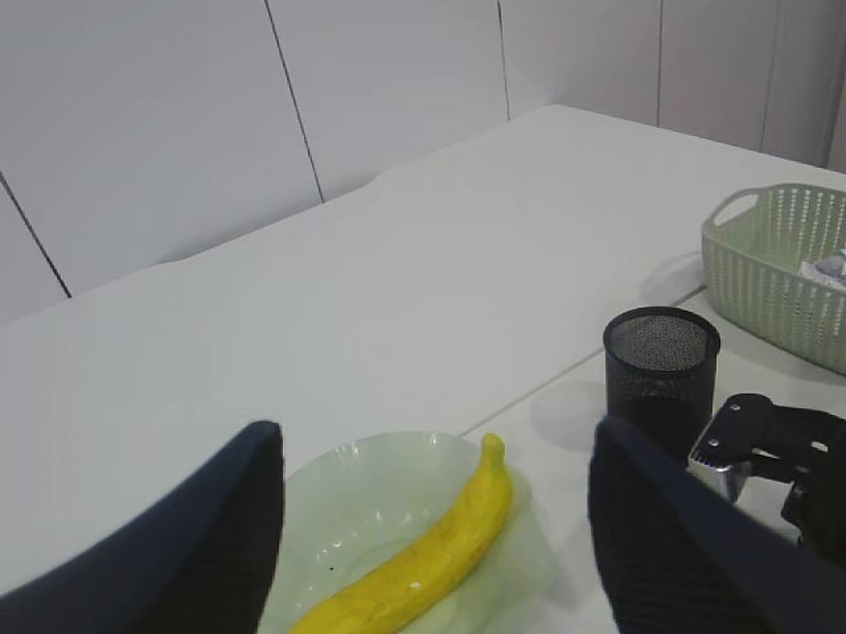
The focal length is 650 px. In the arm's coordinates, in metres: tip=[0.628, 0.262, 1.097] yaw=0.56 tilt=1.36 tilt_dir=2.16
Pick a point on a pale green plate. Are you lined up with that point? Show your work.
Pale green plate: at (362, 501)
Spot straight below the gripper: below the picture
Offset right in the picture ≈ -0.104 m
Offset up in the picture ≈ 0.256 m
Picture right, in the arm's axes = (cos(yaw), sin(yaw)) = (cos(0.56), sin(0.56)) = (0.847, 0.531)
Picture up, in the arm's axes = (-sin(yaw), cos(yaw)) = (-0.531, 0.847)
Move = offset right * picture right + offset up * picture up = -0.104 * (0.847, 0.531) + 0.256 * (-0.531, 0.847) = (-0.224, 0.162) m
New position = tip + move = (0.628, 0.262) + (-0.224, 0.162) = (0.404, 0.424) m
Distance to move = sqrt((-0.224)^2 + 0.162^2) = 0.276 m
Lined up (within 0.02 m)? 0.276 >= 0.02, so no
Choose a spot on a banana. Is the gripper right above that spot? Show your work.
Banana: at (391, 595)
Spot straight below the gripper: below the picture
Offset right in the picture ≈ -0.074 m
Offset up in the picture ≈ 0.168 m
Picture right, in the arm's axes = (cos(yaw), sin(yaw)) = (cos(0.56), sin(0.56)) = (0.847, 0.531)
Picture up, in the arm's axes = (-sin(yaw), cos(yaw)) = (-0.531, 0.847)
Move = offset right * picture right + offset up * picture up = -0.074 * (0.847, 0.531) + 0.168 * (-0.531, 0.847) = (-0.152, 0.103) m
New position = tip + move = (0.628, 0.262) + (-0.152, 0.103) = (0.476, 0.365) m
Distance to move = sqrt((-0.152)^2 + 0.103^2) = 0.184 m
Lined up (within 0.02 m)? 0.184 >= 0.02, so no
